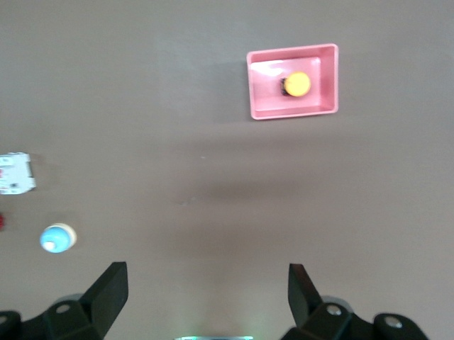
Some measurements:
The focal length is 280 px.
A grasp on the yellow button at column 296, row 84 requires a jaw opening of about 4.2 cm.
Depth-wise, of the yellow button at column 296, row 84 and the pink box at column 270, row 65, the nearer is the yellow button.
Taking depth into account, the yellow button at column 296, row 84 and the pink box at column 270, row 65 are 9.4 cm apart.
